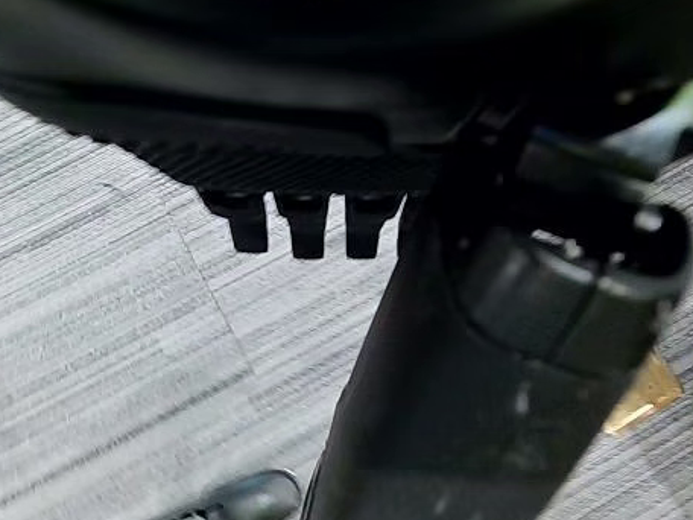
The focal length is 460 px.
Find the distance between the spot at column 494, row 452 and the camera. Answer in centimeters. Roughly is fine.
6
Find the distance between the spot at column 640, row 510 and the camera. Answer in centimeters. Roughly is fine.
55
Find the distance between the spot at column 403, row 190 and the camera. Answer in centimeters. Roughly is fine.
8
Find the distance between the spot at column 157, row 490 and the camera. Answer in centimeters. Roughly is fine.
54
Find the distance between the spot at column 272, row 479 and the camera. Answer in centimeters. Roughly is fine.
55
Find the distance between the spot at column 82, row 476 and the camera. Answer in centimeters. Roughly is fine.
54
